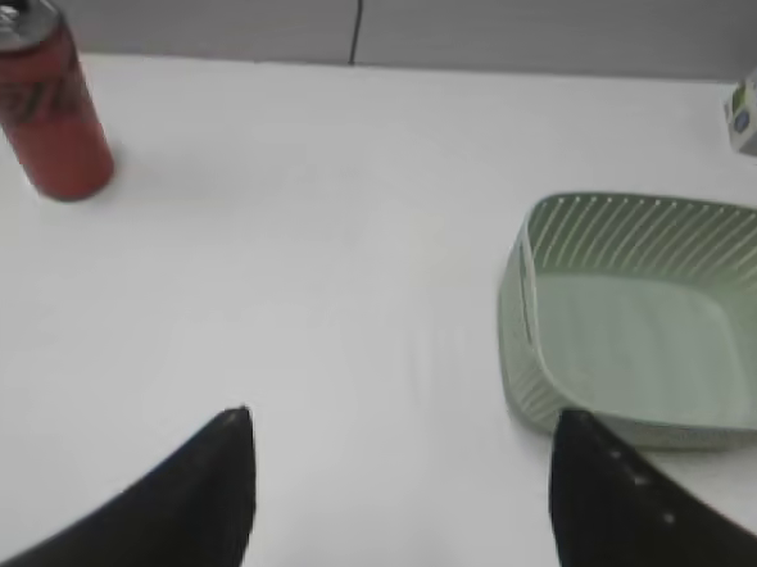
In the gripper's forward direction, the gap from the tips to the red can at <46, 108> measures 0.32 metres.
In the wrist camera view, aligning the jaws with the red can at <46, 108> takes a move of 0.23 metres left and 0.03 metres up.
